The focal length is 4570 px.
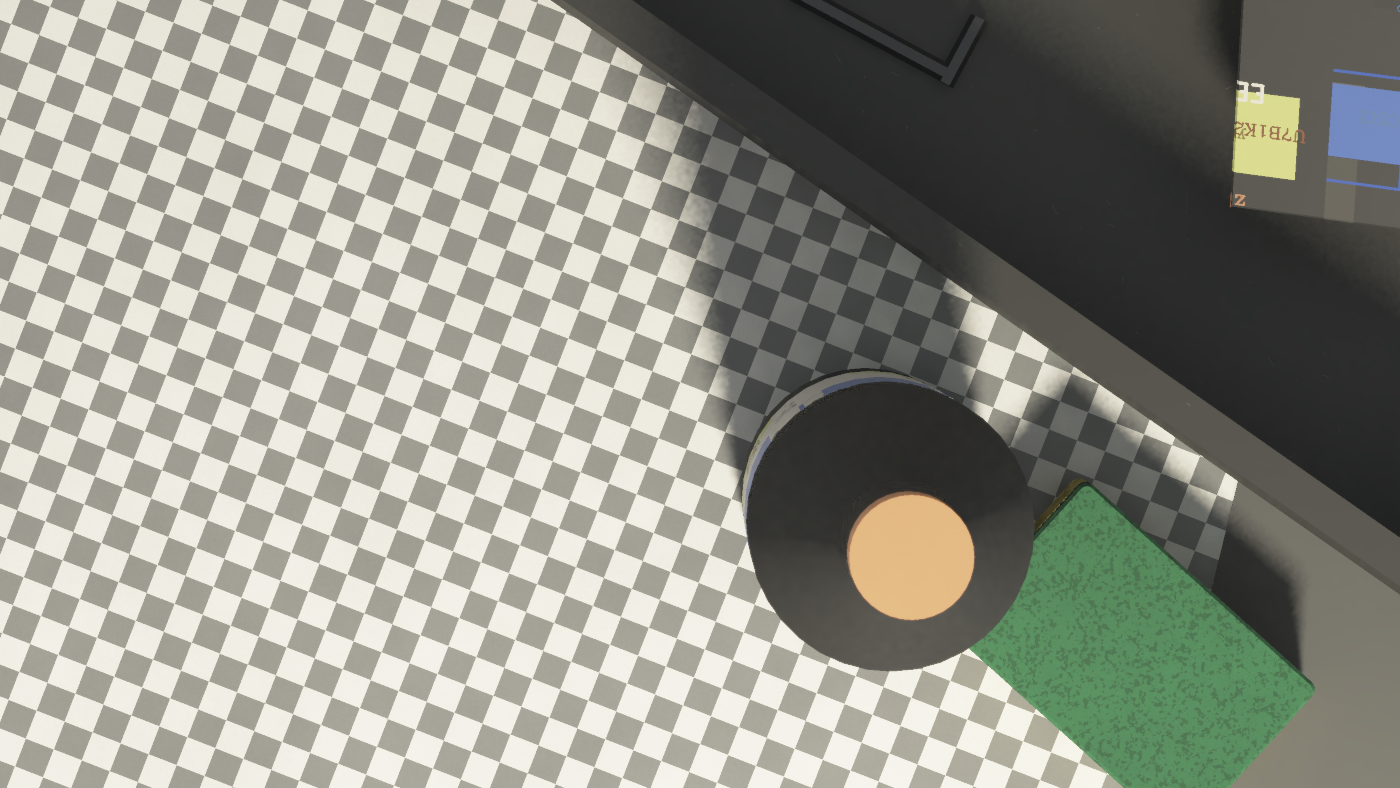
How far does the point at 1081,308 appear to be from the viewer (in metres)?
1.393

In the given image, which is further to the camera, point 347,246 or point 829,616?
point 347,246

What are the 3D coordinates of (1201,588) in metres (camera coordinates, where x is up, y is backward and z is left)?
(-0.058, -1.369, -0.150)

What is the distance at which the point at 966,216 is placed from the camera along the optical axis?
139.2 centimetres

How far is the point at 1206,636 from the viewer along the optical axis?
1369 mm

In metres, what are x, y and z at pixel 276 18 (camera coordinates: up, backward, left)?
(0.114, -1.394, 0.129)

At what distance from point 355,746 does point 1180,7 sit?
338 millimetres

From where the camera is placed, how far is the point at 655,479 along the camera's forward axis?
139.8cm

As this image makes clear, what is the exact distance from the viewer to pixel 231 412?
55.01 inches

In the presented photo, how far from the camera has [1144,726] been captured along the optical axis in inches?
53.94

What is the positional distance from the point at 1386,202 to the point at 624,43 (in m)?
0.227

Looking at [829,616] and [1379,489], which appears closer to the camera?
[829,616]

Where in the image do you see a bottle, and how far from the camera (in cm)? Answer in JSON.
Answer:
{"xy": [885, 520], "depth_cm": 109.7}

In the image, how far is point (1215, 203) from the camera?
1.392 metres

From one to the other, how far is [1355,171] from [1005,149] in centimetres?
11.5

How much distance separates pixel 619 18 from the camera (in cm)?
131.8

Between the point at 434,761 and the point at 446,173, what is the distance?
180 mm

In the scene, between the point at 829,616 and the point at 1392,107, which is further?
the point at 1392,107
